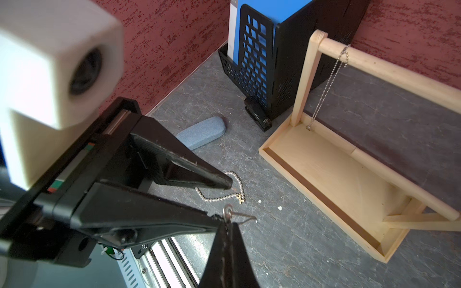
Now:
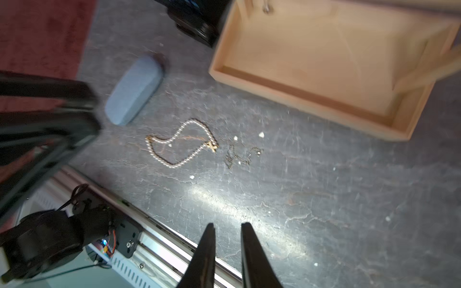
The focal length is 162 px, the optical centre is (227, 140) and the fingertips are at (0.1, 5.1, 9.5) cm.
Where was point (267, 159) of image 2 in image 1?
[278, 229]
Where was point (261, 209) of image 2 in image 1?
[261, 268]
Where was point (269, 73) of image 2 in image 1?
[298, 167]
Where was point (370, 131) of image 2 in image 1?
[360, 244]
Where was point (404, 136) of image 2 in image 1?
[383, 259]
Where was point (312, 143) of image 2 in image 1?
[315, 232]
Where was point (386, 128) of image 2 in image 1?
[372, 247]
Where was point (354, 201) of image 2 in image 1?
out of view
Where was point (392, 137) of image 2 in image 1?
[375, 256]
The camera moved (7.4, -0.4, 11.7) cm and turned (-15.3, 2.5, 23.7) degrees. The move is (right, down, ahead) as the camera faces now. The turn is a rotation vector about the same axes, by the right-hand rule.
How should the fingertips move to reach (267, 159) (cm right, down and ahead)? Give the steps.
Same point in image 1: (278, 229)
Lens distortion: small, but non-square pixels can throw off triangulation
Depth ≈ 29.0 cm
Right of the camera ≈ 7.2 cm
Down from the camera ≈ 3.1 cm
Offset = (right, down, depth) − fingertips = (7.2, 3.1, 29.0) − (0.1, 5.1, 9.5) = (7.1, -2.0, 19.5) cm
Would closing now pinch that exact spot? no
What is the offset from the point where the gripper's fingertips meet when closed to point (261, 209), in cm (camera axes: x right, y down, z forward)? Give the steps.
Same point in image 1: (261, 268)
Lens distortion: small, but non-square pixels can throw off triangulation
Depth ≈ 29.0 cm
Right of the camera ≈ 6.0 cm
Down from the camera ≈ 11.5 cm
Offset = (right, down, depth) − fingertips = (6.0, 11.5, 29.0) − (0.1, 5.1, 9.5) = (5.9, 6.4, 19.5) cm
Would closing now pinch that exact spot? no
